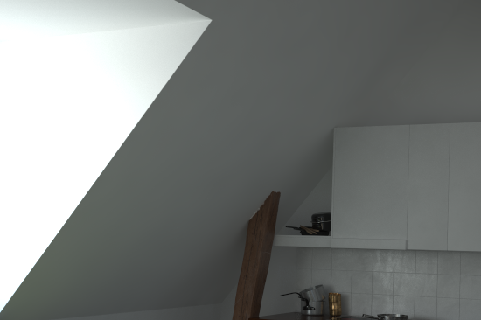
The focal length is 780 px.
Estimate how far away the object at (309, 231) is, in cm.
612.3
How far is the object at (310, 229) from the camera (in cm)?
618.7
